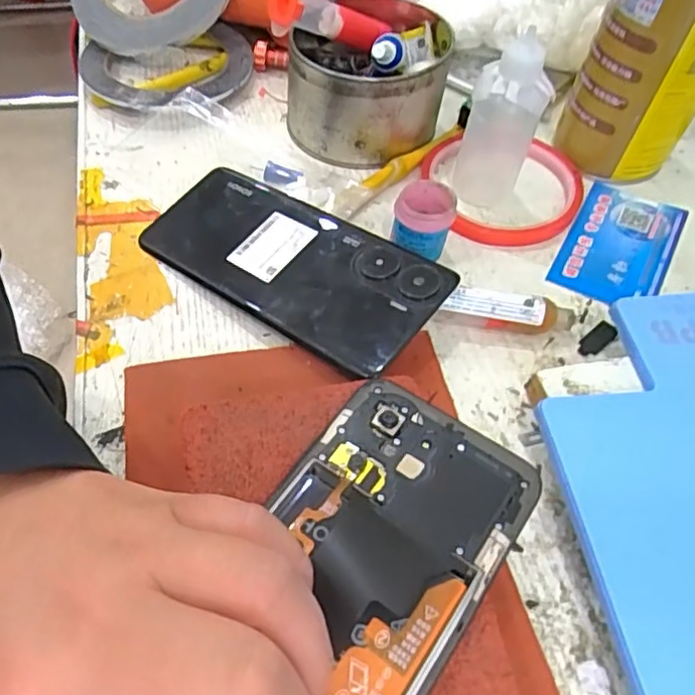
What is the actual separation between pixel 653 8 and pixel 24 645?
0.370 m

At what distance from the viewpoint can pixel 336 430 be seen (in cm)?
23.9

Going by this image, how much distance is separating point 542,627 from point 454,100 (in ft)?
1.097

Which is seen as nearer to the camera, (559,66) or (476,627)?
(476,627)

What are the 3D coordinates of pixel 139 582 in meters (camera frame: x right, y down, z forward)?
(-0.056, 0.063, 0.160)

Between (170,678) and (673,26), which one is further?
(673,26)

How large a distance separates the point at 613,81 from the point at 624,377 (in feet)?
0.547

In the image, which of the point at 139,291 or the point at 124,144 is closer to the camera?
the point at 139,291

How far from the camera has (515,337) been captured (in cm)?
32.4

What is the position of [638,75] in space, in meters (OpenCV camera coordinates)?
(0.143, -0.137, 0.345)

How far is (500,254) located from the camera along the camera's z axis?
1.181 ft

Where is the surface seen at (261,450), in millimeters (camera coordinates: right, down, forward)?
(-34, 40, 238)

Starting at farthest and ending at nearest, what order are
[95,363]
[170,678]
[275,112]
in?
1. [275,112]
2. [95,363]
3. [170,678]

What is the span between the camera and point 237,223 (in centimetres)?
34.0

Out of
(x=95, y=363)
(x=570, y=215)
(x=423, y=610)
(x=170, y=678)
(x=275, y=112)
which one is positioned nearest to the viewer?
(x=170, y=678)

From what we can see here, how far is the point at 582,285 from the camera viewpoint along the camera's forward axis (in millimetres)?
352

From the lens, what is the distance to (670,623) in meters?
0.227

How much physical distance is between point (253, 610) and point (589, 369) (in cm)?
19.8

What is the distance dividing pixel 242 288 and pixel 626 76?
225mm

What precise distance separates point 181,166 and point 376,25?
150 mm

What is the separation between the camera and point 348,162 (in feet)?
1.288

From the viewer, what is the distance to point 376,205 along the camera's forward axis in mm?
378

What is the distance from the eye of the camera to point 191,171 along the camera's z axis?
37.9 cm
